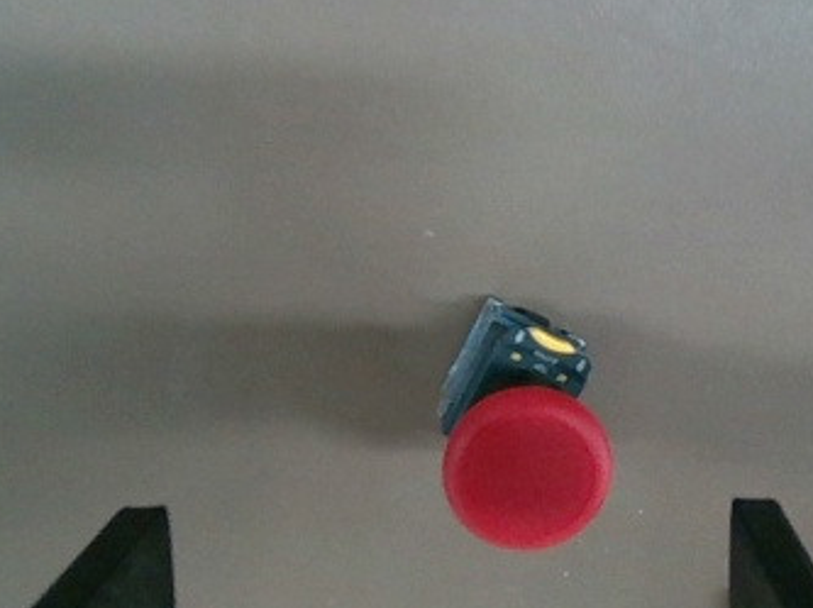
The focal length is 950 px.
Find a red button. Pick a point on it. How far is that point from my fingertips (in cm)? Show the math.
Where the fingertips would meet: at (456, 524), depth ≈ 16.4 cm
Red button: at (526, 462), depth ≈ 21.4 cm
Forward = object depth − fingertip depth = 21.4 − 16.4 = 5.0 cm
Right of the fingertips ≈ 1.3 cm
Down from the fingertips ≈ 0.5 cm
Total distance = √(forward² + right² + down²) = √(5.0² + 1.3² + 0.5²) = 5.2 cm
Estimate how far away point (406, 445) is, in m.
0.290
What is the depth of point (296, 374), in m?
0.284
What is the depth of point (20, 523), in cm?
28.4
